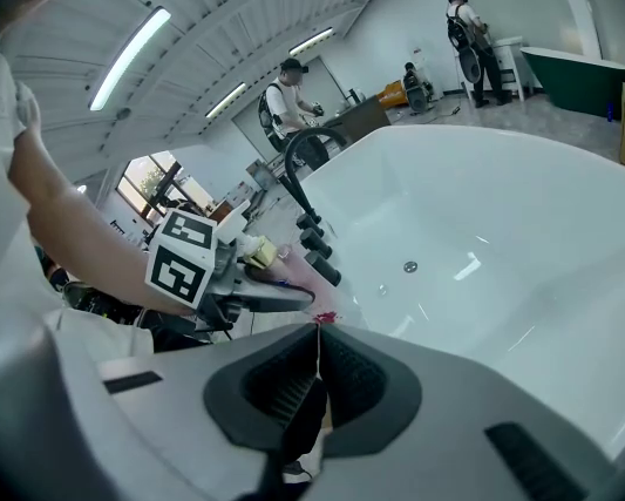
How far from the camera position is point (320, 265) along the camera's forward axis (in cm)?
35.2

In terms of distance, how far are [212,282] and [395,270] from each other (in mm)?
839

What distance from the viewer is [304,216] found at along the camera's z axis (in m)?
0.524

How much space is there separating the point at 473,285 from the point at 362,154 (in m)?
0.995

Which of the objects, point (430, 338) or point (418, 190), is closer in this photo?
point (430, 338)

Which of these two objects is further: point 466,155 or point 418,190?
point 418,190

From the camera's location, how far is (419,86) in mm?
2091

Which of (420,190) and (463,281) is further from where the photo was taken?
(420,190)

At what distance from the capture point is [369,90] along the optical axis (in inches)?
152.77

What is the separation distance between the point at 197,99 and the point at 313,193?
13.901 ft

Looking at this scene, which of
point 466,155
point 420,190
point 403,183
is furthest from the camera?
point 403,183

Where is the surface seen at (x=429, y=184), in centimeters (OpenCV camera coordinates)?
(63.9, -35.4, 81.2)

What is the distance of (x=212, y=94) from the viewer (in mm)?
3000

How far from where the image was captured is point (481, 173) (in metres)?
0.474

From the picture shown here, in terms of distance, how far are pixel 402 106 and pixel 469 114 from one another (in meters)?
2.638

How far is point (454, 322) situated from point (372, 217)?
0.846m

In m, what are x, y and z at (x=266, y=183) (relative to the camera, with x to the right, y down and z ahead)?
(-1.508, -2.157, 5.460)

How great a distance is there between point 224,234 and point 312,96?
611.1 cm

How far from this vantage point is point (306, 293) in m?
0.218

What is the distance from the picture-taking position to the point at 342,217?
4.079 feet

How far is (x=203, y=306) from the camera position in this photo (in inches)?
7.30

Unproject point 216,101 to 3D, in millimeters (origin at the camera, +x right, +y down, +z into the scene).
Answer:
(-2516, -3711, 3351)

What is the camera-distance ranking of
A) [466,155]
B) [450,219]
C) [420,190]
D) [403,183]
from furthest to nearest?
[403,183], [420,190], [450,219], [466,155]
